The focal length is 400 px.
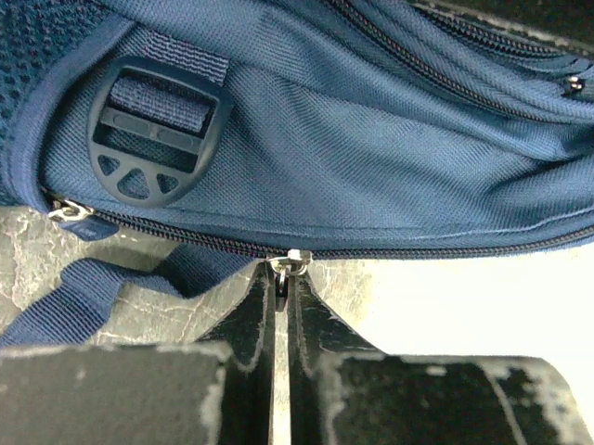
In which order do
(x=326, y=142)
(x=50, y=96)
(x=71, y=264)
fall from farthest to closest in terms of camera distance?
1. (x=71, y=264)
2. (x=326, y=142)
3. (x=50, y=96)

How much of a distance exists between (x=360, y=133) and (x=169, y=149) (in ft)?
0.18

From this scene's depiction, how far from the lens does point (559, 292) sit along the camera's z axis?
19.5 centimetres

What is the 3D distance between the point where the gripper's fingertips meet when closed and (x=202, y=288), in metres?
0.04

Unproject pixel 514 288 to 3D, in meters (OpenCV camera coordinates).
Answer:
(0.103, 0.032, 0.192)

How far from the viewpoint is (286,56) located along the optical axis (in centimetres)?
10.7

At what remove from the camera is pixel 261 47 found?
10.6 centimetres

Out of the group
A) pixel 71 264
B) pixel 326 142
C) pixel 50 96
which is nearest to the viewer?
pixel 50 96

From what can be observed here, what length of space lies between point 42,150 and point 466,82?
0.11 meters

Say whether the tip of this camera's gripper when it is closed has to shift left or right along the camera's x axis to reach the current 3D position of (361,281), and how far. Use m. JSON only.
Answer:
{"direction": "right", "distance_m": 0.034}

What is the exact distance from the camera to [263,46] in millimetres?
106

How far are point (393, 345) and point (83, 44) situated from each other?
160mm

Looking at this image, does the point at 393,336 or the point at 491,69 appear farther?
the point at 393,336

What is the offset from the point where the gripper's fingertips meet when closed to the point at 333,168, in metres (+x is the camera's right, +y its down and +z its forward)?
(0.016, -0.035, -0.031)

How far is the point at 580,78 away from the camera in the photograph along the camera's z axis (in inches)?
4.38

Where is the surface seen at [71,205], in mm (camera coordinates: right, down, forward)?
(-64, -5, 112)

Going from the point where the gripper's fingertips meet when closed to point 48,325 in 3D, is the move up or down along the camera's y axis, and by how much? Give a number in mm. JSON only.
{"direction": "down", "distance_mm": 19}

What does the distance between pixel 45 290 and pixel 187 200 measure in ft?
0.32

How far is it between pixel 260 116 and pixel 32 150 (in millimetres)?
58

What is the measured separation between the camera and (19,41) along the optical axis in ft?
0.32

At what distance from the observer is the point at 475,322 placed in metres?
0.19

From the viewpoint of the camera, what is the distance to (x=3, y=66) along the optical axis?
0.317 feet

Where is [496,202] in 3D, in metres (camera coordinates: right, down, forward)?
(0.063, -0.006, 0.128)

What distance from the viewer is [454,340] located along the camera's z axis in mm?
183

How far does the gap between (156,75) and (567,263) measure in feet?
0.67
